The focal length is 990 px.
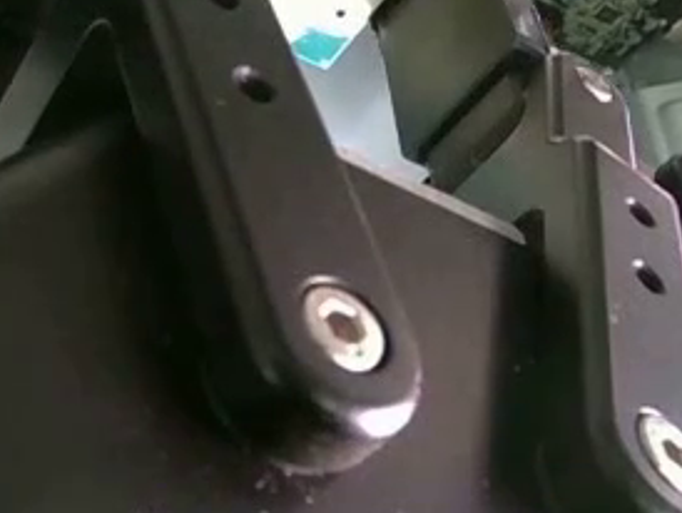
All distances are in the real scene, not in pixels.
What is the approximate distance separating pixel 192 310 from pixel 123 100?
2.6 cm

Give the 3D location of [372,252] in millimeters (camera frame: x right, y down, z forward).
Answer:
(2, 0, 79)

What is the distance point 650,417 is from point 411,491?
0.077ft

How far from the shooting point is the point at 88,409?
0.07m

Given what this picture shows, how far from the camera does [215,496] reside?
2.61 inches

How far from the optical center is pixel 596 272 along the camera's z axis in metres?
0.10

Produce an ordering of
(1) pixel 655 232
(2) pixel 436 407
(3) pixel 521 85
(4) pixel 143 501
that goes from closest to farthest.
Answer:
1. (4) pixel 143 501
2. (2) pixel 436 407
3. (1) pixel 655 232
4. (3) pixel 521 85

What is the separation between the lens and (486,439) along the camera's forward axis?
8.5 cm

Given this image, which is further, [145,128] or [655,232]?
[655,232]

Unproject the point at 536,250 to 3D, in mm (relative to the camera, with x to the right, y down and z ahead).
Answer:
(21, -1, 110)

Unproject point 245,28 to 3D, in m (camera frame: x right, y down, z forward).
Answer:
(-0.009, -0.021, 0.090)

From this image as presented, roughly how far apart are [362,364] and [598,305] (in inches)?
1.32

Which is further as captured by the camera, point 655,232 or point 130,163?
point 655,232

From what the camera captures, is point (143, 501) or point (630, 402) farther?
point (630, 402)

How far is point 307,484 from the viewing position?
0.233 ft

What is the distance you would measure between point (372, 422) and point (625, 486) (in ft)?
0.08

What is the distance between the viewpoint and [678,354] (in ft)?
0.31

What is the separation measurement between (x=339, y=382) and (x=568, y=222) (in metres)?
0.05

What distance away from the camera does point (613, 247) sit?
0.10 m

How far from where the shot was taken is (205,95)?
0.261ft

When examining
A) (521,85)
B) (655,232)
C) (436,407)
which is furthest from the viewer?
(521,85)

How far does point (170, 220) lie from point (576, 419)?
0.04m

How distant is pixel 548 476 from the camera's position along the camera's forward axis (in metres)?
0.09
